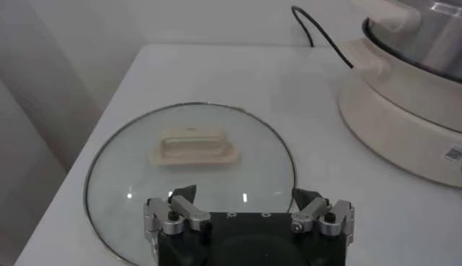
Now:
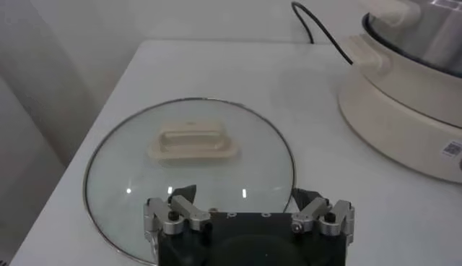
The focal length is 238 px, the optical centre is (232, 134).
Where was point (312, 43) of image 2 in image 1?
[312, 46]
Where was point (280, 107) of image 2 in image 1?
[280, 111]
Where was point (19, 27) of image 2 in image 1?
[21, 33]
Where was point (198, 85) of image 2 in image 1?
[199, 90]
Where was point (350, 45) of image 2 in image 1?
[350, 50]
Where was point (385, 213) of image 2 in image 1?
[387, 218]
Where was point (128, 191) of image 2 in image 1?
[129, 196]
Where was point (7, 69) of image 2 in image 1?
[8, 74]
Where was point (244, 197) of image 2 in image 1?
[245, 201]
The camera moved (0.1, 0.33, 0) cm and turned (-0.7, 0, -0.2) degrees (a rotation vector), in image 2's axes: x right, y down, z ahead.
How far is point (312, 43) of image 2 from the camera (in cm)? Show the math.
Match in image 1: (312, 46)
Lens distortion: small
Without the rotation = (312, 46) rotated by (0.7, 0, 0.2) degrees = (313, 43)
Disparity in x = 313 - 312 = 1 px, too small to triangulate
Depth ≈ 66.7 cm
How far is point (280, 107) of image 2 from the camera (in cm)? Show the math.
Match in image 1: (280, 111)
Lens distortion: small
Without the rotation = (280, 111) rotated by (0.7, 0, 0.2) degrees = (280, 108)
Disparity in y = 108 - 107 = 1 px, too small to triangulate
Depth ≈ 45.1 cm
